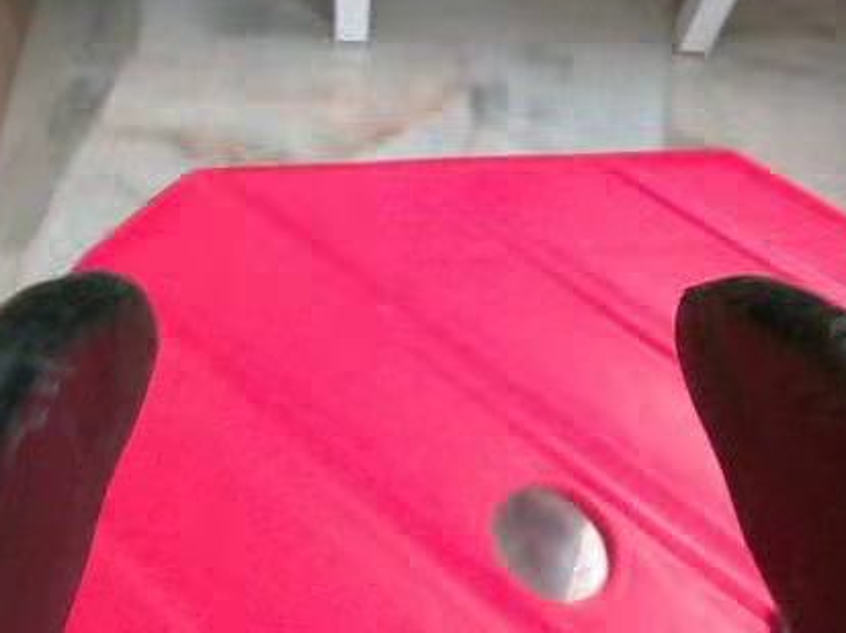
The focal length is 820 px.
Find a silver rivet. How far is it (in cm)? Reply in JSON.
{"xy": [554, 541], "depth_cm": 21.3}
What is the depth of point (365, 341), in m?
0.246
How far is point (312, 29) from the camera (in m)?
0.974
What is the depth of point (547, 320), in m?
0.251
